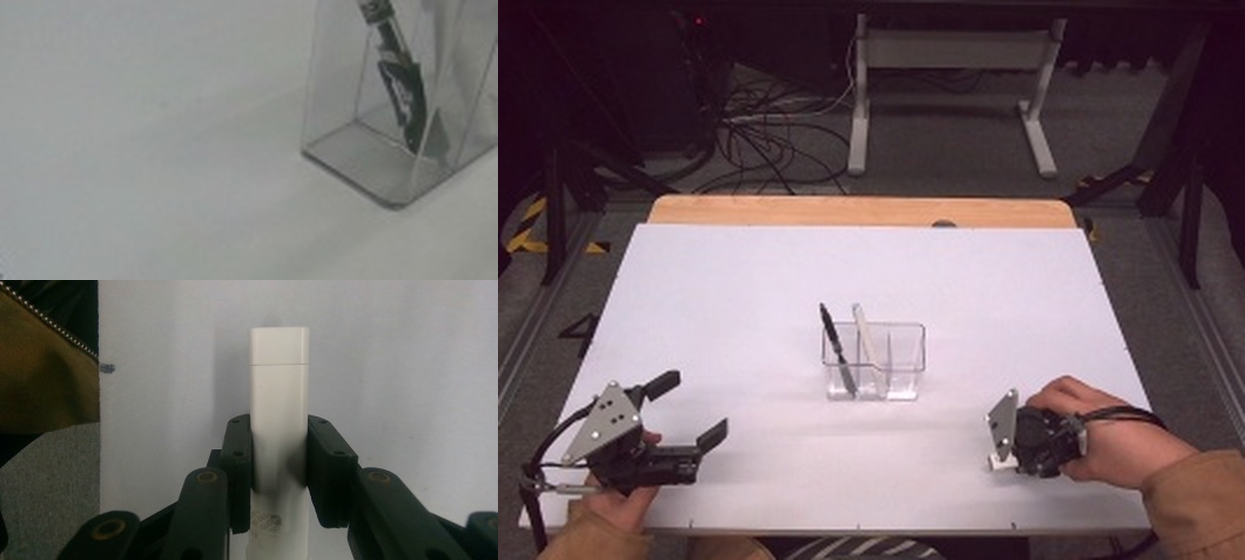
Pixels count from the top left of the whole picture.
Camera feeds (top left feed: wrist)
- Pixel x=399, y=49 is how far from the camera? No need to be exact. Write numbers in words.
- twenty-three centimetres
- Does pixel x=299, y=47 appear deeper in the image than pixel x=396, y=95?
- yes
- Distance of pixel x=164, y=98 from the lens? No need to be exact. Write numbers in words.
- thirty-three centimetres
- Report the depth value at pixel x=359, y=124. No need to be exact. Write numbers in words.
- twenty-six centimetres
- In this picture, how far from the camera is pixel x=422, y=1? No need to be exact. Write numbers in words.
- twenty-two centimetres
